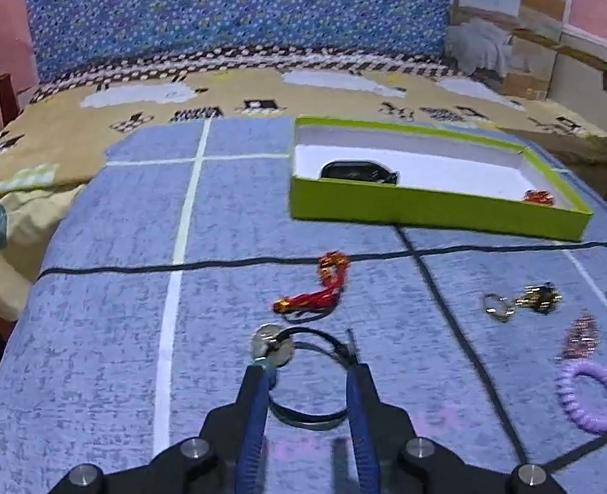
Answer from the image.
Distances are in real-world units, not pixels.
* **point-to-point distance pixel (329, 255)–pixel (68, 178):** 43.3 cm
* **depth at pixel (329, 255):** 23.5 cm
* **pixel (113, 15) depth:** 105.6 cm
* **nearer item, pixel (241, 355) vs pixel (429, 32):** Pixel (241, 355)
* **pixel (346, 151) z-depth:** 38.8 cm
